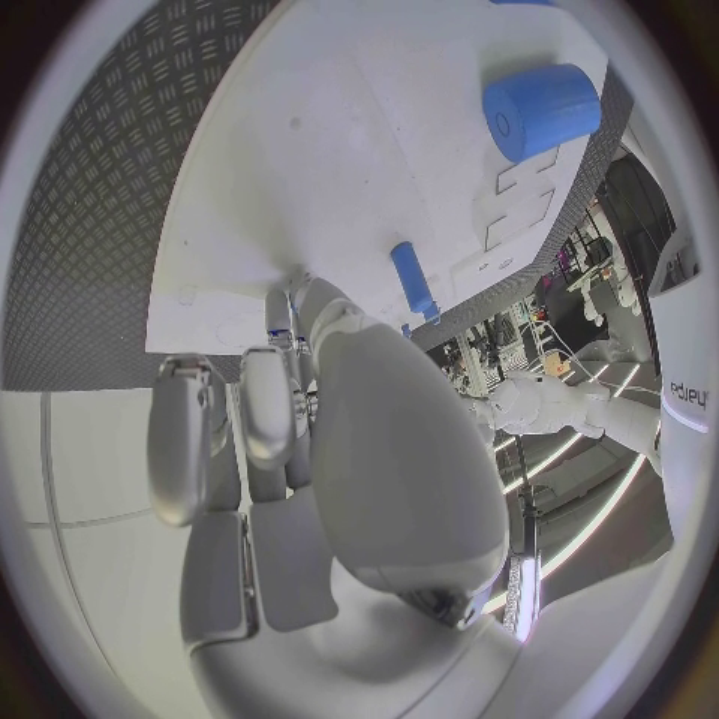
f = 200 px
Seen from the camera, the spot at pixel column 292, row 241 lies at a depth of 10.4 cm.
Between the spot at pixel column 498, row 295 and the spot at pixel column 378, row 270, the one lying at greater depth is the spot at pixel column 498, row 295.
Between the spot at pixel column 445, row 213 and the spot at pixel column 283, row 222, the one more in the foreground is the spot at pixel column 283, row 222.
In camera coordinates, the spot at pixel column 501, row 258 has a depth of 20.2 cm.
